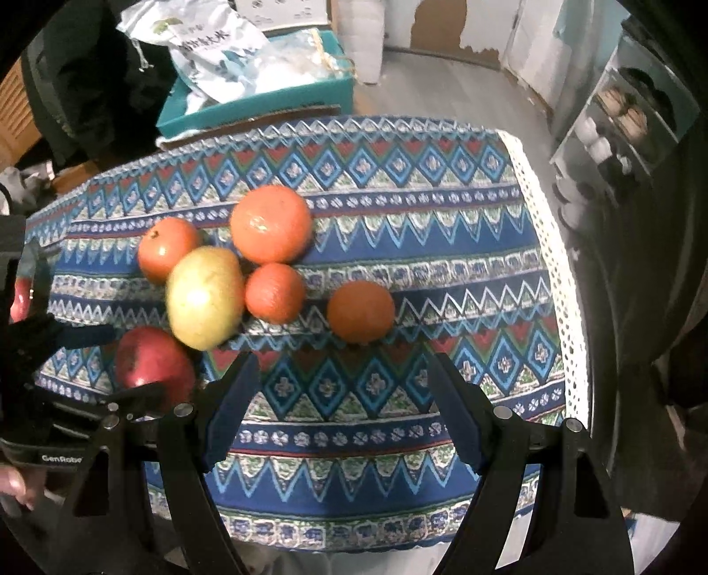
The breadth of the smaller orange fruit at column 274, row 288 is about 0.04 m.
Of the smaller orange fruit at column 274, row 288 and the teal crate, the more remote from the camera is the teal crate.
